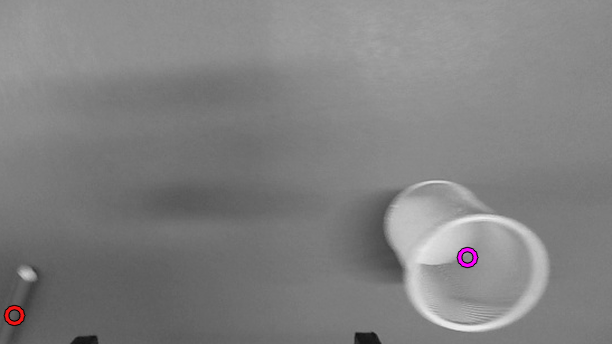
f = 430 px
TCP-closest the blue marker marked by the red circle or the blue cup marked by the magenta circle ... the blue cup
